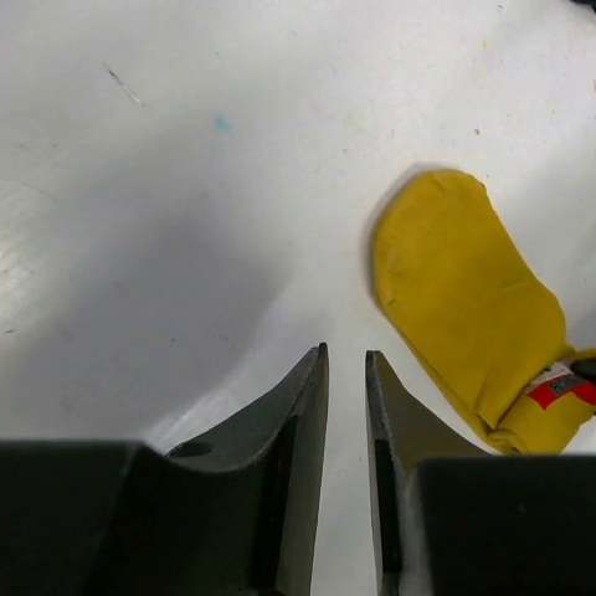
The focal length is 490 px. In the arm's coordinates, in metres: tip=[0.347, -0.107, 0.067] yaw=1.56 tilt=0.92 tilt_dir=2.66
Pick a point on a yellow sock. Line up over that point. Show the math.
Yellow sock: at (482, 323)
Going straight down, the gripper lands at: (277, 332)
Error right in the image ≈ 0.109 m
Error up in the image ≈ -0.002 m
Image right, in the arm's axes = (cos(yaw), sin(yaw)) = (cos(1.56), sin(1.56)) = (0.011, 1.000)
Image up, in the arm's axes = (-sin(yaw), cos(yaw)) = (-1.000, 0.011)
Move = error right · image right + error up · image up = 0.109 · (0.011, 1.000) + (-0.002) · (-1.000, 0.011) = (0.003, 0.109) m
New position = tip + move = (0.347, -0.107) + (0.003, 0.109) = (0.350, 0.002) m
Distance to move = √(0.003² + 0.109²) = 0.109 m
Lined up before moving (within 0.02 m)? 0.109 ≥ 0.02, so no
